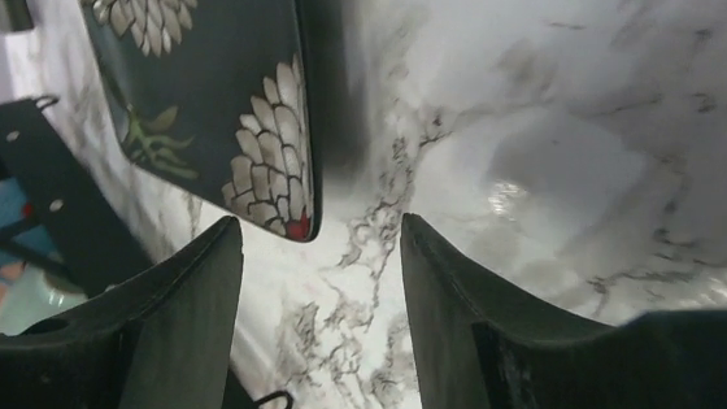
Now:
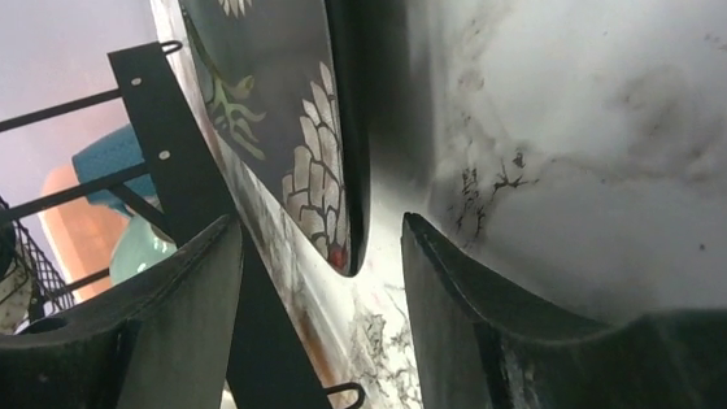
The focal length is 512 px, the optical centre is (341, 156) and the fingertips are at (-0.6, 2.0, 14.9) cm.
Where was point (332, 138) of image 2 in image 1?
[275, 140]
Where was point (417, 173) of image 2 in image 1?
[352, 155]
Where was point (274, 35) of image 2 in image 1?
[207, 65]
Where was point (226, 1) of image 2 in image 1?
[146, 43]
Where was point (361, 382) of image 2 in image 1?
[288, 387]
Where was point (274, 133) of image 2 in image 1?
[206, 152]
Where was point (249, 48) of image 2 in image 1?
[174, 82]
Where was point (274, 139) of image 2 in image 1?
[207, 157]
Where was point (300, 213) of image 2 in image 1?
[248, 209]
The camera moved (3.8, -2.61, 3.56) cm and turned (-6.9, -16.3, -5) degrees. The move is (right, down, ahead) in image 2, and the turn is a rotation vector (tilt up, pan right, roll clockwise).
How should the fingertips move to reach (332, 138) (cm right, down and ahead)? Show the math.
Match in image 1: (275, 140)
Lens distortion: small
With the camera's turn undone = (275, 140) rotated by (6.9, 16.3, 5) degrees = (426, 78)
Shift in x = 426 - 332 = 94 px
Pixels from centre = 426 - 341 = 85 px
Depth = (focal length * move right - pixels from centre * move ahead) / shift = (512 * 3.8 - 85 * 3.56) / 94 = (1945.6 - 302.6) / 94 = 1643 / 94 = 17.5 cm
Right of the camera = (x - centre x) * depth / focal length = (332 - 341) * 17.5 / 512 = -0.3 cm
Down from the camera = (y - centre y) * depth / focal length = (138 - 156) * 17.5 / 512 = -0.6 cm
From the fingertips = (right, down, depth) - fingertips = (-0.3, -0.6, 17.5) - (-0.6, 2.0, 14.9) = (0.3, -2.6, 2.6) cm
Would the fingertips close on that exact spot? no
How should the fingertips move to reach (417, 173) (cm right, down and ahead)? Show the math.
Match in image 1: (352, 155)
Lens distortion: small
With the camera's turn undone = (352, 155) rotated by (6.9, 16.3, 5) degrees = (506, 99)
Shift in x = 506 - 417 = 89 px
Pixels from centre = 506 - 341 = 165 px
Depth = (focal length * move right - pixels from centre * move ahead) / shift = (512 * 3.8 - 165 * 3.56) / 89 = (1945.6 - 587.4) / 89 = 1358.2 / 89 = 15.3 cm
Right of the camera = (x - centre x) * depth / focal length = (417 - 341) * 15.3 / 512 = 2.3 cm
Down from the camera = (y - centre y) * depth / focal length = (173 - 156) * 15.3 / 512 = 0.5 cm
From the fingertips = (right, down, depth) - fingertips = (2.3, 0.5, 15.3) - (-0.6, 2.0, 14.9) = (2.9, -1.5, 0.4) cm
Would the fingertips close on that exact spot? maybe
